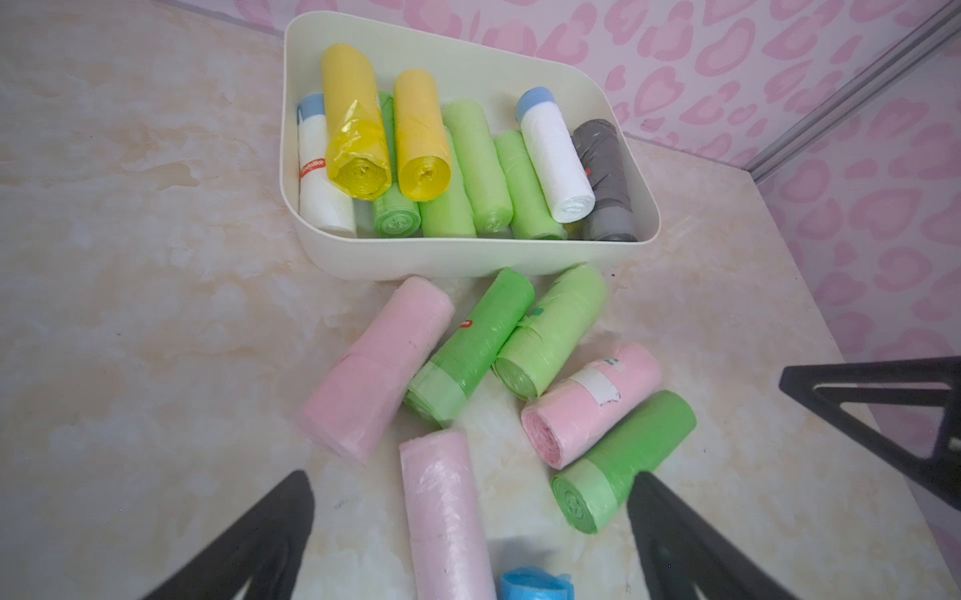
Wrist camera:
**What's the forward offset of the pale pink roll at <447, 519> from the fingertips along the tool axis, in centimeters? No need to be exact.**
It's 7 centimeters.

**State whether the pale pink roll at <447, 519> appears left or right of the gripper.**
It's left for the pale pink roll at <447, 519>.

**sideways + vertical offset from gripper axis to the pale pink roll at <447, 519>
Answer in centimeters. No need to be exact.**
It's 1 centimeter left and 12 centimeters down in the gripper's frame.

